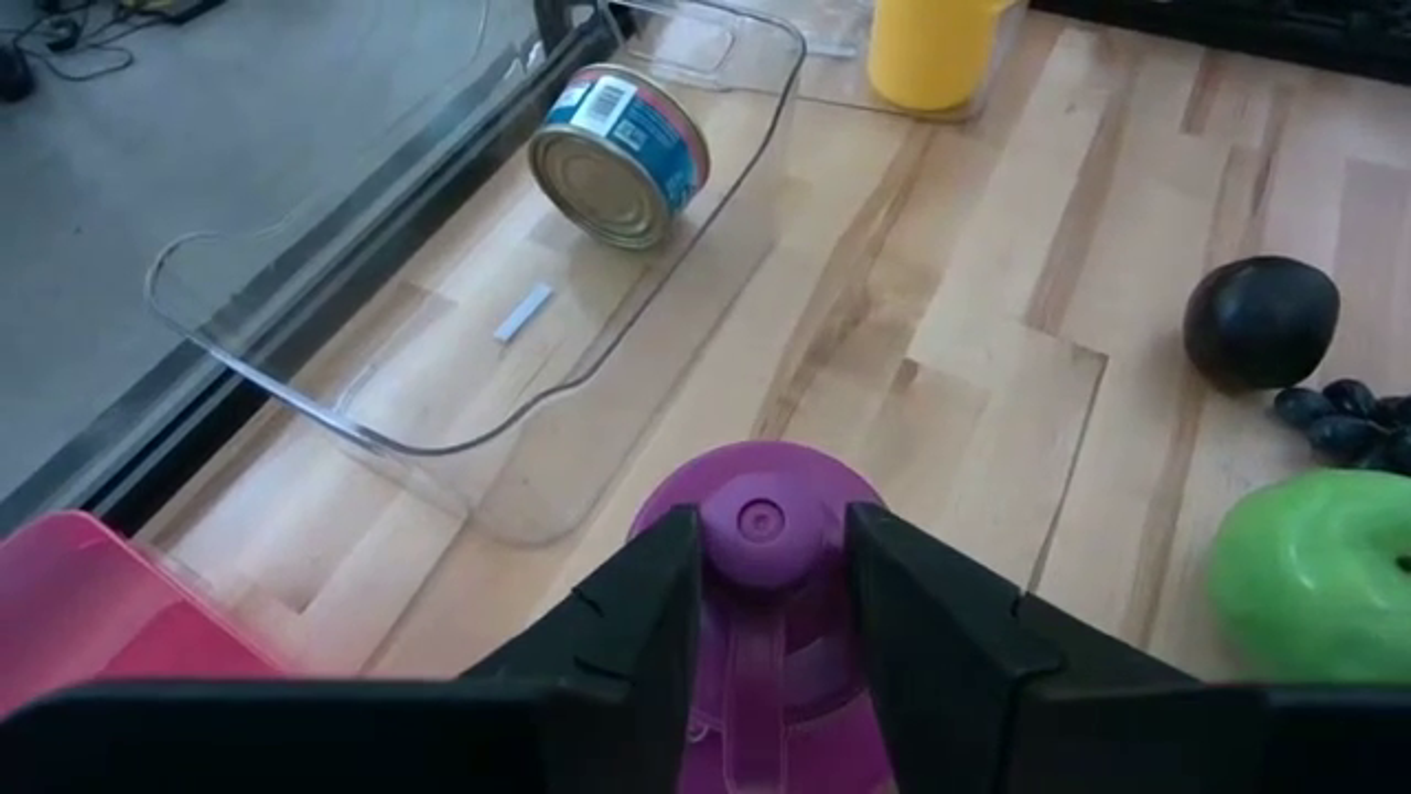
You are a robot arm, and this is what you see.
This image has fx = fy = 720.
Q1. Which side of the green apple would I tap, right or left as seen in the image, to move it closer to the purple bottle seen at [781, 735]?
A1. right

Q2. If the purple bottle seen at [781, 735]'s image x-coordinate (increasing rightward) were mistakenly reported using the green apple's, would the value be too large or too small?
A2. too large

Q3. If the only one of the green apple and the purple bottle seen at [781, 735] left unmoved is the one nearest the lens, is the purple bottle seen at [781, 735] left unmoved?
A3. yes

Q4. Suppose a depth-based mist overlay is applied to the picture. Which of the green apple or the purple bottle seen at [781, 735] would be hidden less by the mist?
A4. the purple bottle

